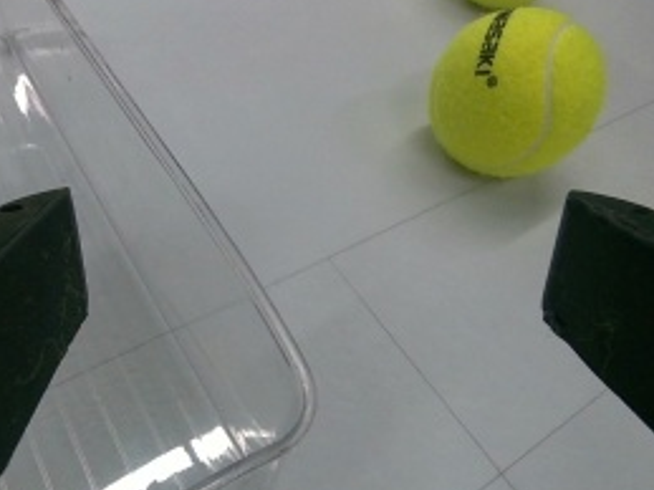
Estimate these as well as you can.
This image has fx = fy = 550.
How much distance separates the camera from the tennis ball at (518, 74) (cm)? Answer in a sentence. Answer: The distance between the lens and the tennis ball at (518, 74) is 19cm.
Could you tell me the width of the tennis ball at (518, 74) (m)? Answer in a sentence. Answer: The width of the tennis ball at (518, 74) is 0.06m.
